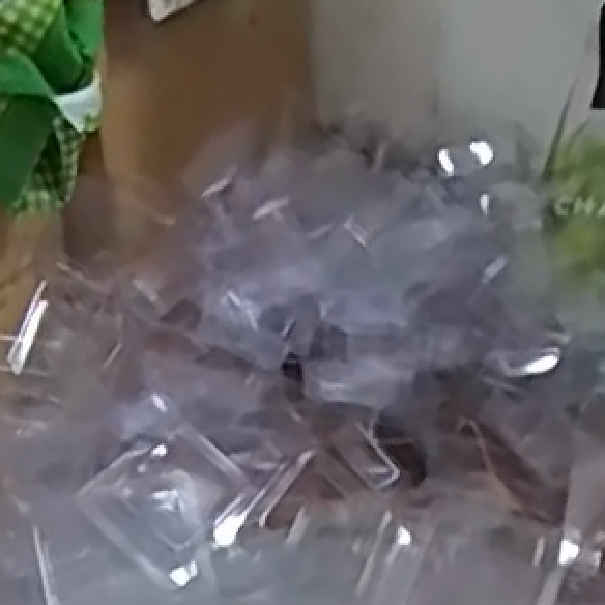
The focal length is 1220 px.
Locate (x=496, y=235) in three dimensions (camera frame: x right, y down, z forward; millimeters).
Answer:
(125, -42, 828)

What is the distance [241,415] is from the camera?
0.736m

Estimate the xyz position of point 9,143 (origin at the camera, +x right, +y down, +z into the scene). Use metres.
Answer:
(-0.169, -0.091, 0.704)

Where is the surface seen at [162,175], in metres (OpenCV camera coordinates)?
(-0.096, -0.086, 0.845)

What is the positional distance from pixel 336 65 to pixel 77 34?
1.465ft

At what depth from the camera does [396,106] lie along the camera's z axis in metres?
1.098

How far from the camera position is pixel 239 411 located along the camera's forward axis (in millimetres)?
736

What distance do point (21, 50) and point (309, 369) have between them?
0.250 meters

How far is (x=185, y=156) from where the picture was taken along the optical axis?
0.862 metres

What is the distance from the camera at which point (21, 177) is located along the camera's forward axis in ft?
2.364

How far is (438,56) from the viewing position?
107.9 centimetres

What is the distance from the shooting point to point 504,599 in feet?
1.966

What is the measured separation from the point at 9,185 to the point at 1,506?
0.628 ft

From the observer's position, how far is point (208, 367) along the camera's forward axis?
743 millimetres

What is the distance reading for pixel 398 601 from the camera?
611 mm
